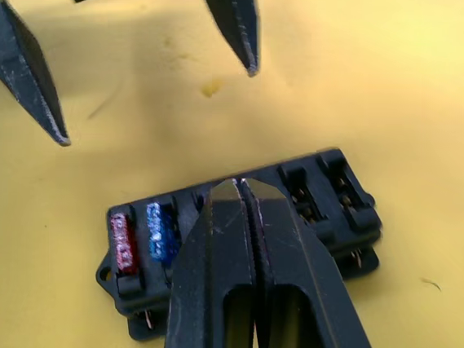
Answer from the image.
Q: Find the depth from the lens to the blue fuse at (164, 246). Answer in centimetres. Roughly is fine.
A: It's about 10 cm away.
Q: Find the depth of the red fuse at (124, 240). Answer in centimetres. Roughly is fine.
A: It's about 11 cm away.
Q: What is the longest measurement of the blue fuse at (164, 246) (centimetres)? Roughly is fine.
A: 2 cm.
